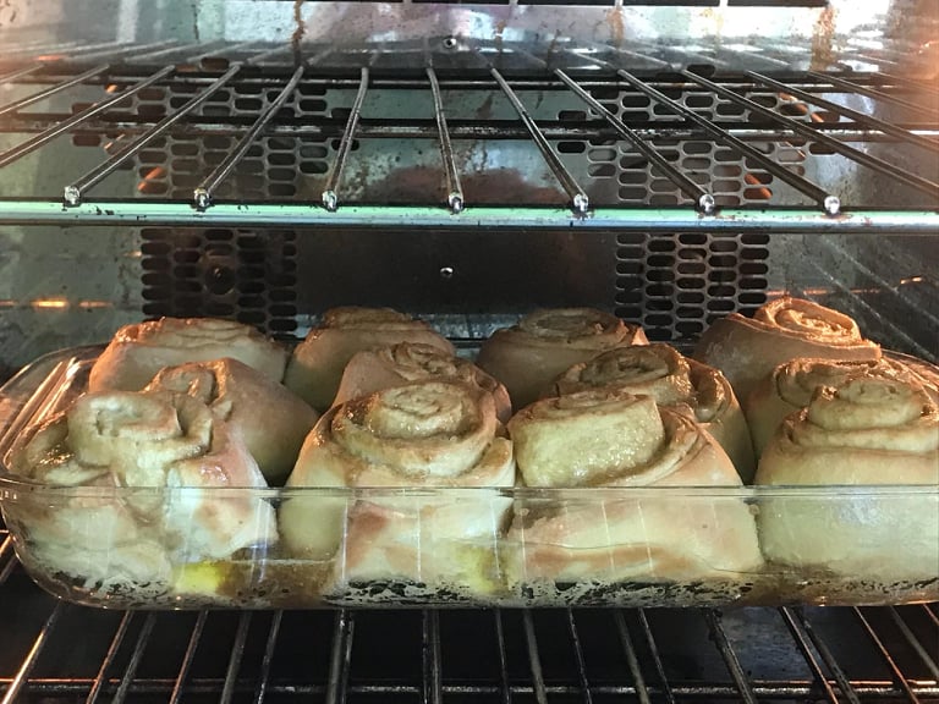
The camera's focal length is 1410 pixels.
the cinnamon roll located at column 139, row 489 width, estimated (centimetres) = 9.0
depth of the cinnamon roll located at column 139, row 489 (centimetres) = 47.3
